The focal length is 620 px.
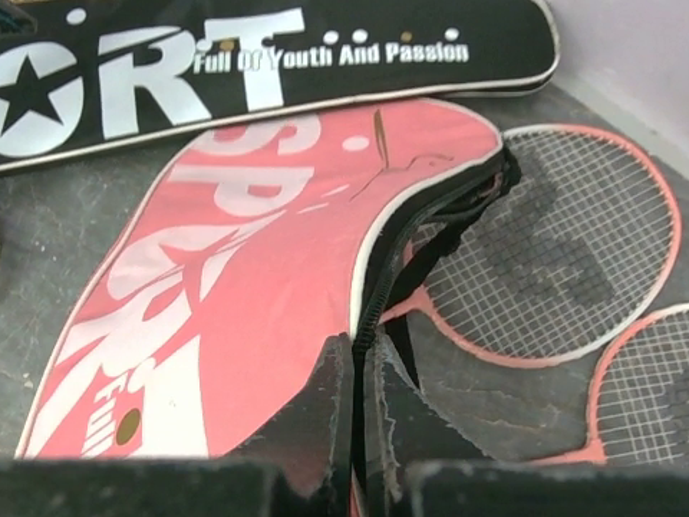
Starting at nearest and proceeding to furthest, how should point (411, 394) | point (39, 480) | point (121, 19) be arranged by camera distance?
point (39, 480), point (411, 394), point (121, 19)

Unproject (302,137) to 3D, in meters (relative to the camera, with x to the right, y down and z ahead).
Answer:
(-0.032, -0.093, 0.485)

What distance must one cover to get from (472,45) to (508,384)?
0.29 metres

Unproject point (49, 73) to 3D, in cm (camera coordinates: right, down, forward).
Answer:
(-24.6, -15.4, 53.0)

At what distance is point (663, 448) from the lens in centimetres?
46.7

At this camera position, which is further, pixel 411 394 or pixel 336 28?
pixel 336 28

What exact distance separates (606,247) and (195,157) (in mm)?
343

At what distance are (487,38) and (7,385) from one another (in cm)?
48.4

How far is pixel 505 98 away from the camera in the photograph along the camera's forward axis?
561mm

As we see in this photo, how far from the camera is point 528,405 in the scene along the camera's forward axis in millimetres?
478

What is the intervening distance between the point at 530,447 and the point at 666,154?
29.0 centimetres

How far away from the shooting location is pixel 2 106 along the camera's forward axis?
1.718 feet

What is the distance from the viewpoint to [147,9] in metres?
0.56

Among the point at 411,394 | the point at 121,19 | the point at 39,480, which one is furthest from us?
the point at 121,19

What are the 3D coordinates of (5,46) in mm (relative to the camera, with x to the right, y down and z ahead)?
(-286, -178, 537)

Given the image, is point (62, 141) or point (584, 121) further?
point (584, 121)

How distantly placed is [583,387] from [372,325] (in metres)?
0.40

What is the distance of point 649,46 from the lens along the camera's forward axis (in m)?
0.50

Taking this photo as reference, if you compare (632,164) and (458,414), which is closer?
(458,414)

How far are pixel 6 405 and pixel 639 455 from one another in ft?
1.61

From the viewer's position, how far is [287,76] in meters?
0.51

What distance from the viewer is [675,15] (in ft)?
1.53

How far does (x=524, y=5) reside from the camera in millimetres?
547
